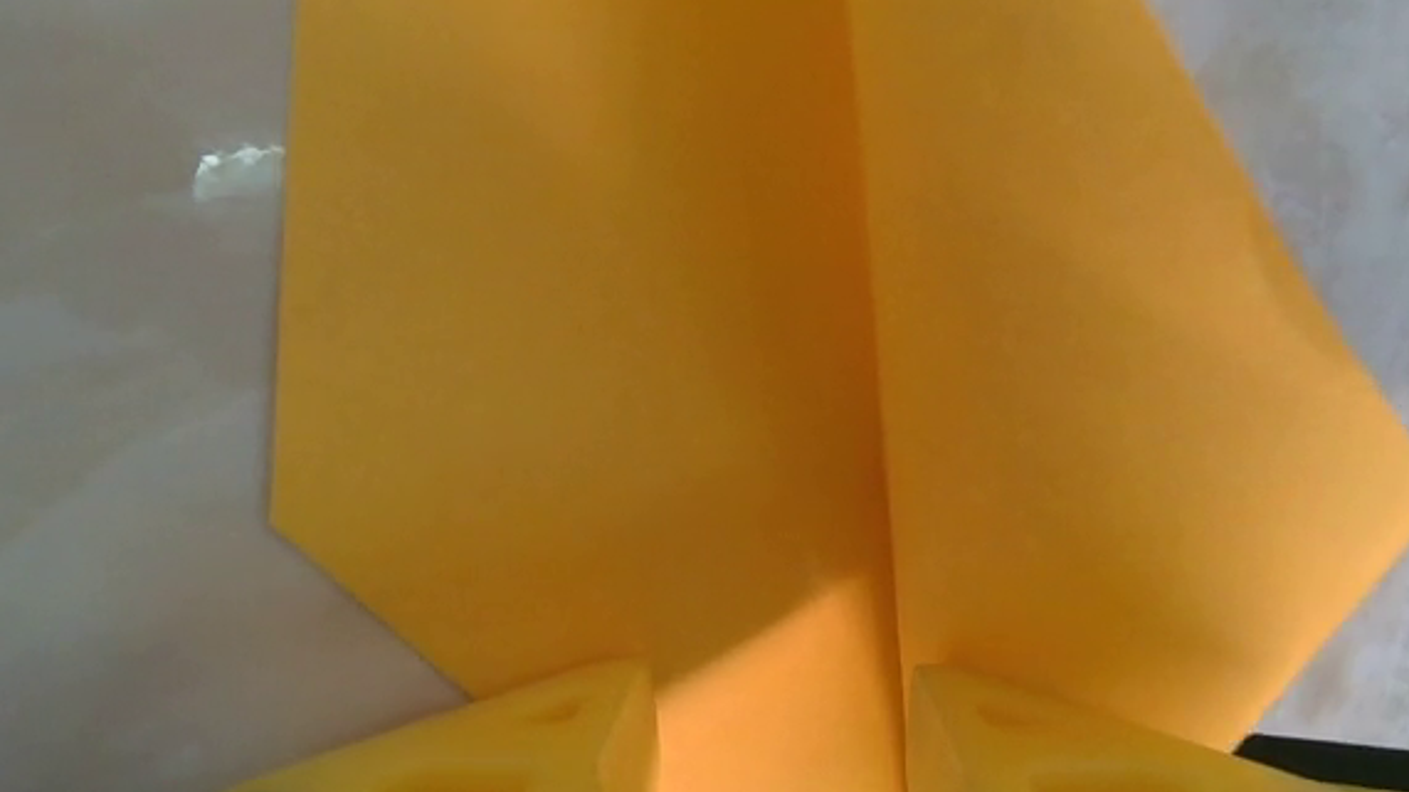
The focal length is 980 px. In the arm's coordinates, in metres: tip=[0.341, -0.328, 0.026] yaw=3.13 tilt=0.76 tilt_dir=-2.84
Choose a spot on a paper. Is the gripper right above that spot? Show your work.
Paper: at (667, 161)
Spot straight below the gripper: (739, 680)
Error right in the image ≈ -0.007 m
Error up in the image ≈ 0.052 m
Image right, in the arm's axes = (cos(yaw), sin(yaw)) = (cos(3.13), sin(3.13)) = (-1.000, 0.012)
Image up, in the arm's axes = (-sin(yaw), cos(yaw)) = (-0.012, -1.000)
Move = error right × image right + error up × image up = -0.007 × (-1.000, 0.012) + 0.052 × (-0.012, -1.000) = (0.006, -0.052) m
Target = tip + move = (0.341, -0.328) + (0.006, -0.052) = (0.347, -0.380) m
Distance to move = √(0.006² + (-0.052)²) = 0.052 m
Lined up (within 0.02 m)? 0.052 ≥ 0.02, so no
